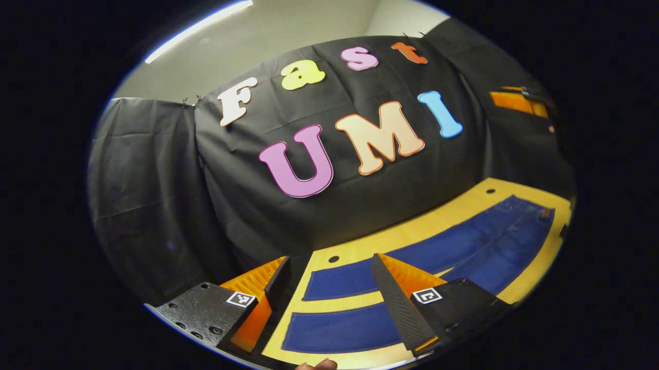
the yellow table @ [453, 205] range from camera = 0.642m
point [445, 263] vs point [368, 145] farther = Point [368, 145]
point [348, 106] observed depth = 0.652m
